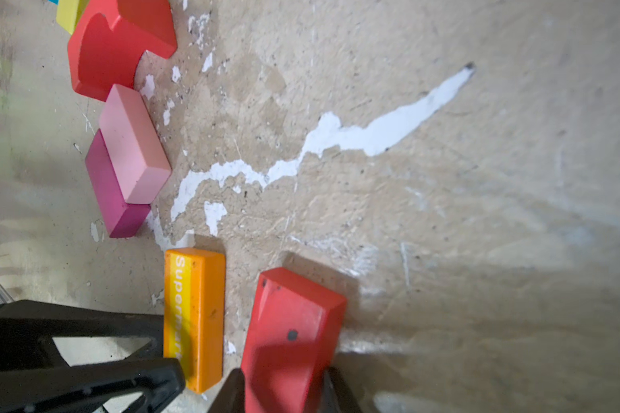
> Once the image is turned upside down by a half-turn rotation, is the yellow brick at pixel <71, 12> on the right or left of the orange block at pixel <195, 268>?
right
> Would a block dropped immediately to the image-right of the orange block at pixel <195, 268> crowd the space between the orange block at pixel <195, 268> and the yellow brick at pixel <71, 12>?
no
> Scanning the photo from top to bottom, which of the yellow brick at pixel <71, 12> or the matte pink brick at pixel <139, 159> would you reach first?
the yellow brick
